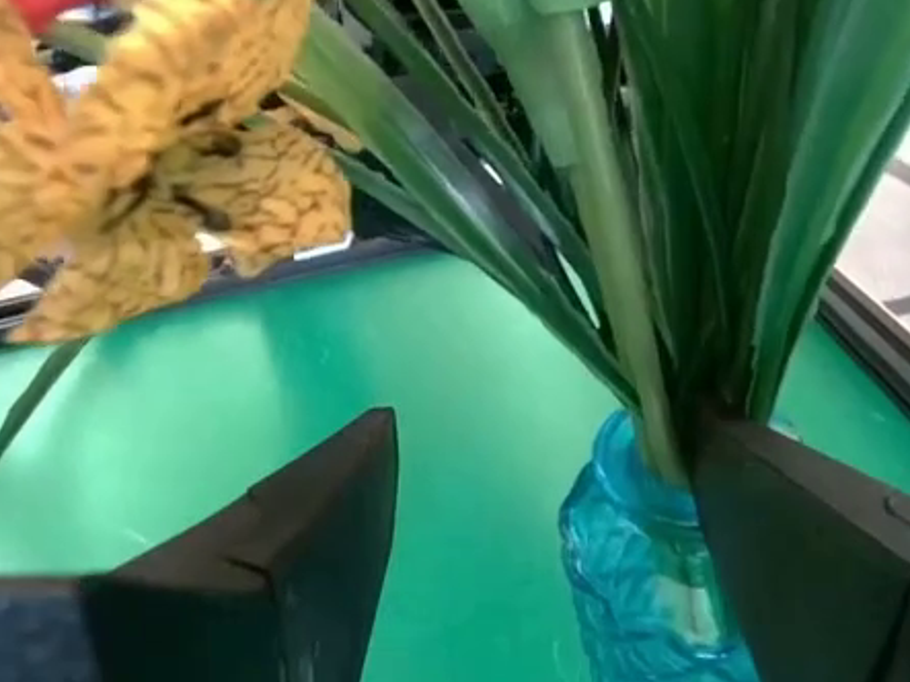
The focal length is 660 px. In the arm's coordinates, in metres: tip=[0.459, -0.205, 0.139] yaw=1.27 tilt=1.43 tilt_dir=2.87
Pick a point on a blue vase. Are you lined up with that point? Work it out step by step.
Blue vase: at (664, 643)
Where the gripper would land, going straight down: (536, 448)
Offset right in the image ≈ 0.016 m
Offset up in the image ≈ -0.009 m
Image right, in the arm's axes = (cos(yaw), sin(yaw)) = (cos(1.27), sin(1.27)) = (0.296, 0.955)
Image up, in the arm's axes = (-sin(yaw), cos(yaw)) = (-0.955, 0.296)
Move = offset right × image right + offset up × image up = 0.016 × (0.296, 0.955) + (-0.009) × (-0.955, 0.296) = (0.013, 0.013) m
Target = tip + move = (0.459, -0.205) + (0.013, 0.013) = (0.472, -0.192) m
Length of the move = √(0.013² + 0.013²) = 0.018 m
Lined up (within 0.02 m)? 0.018 < 0.02, so yes
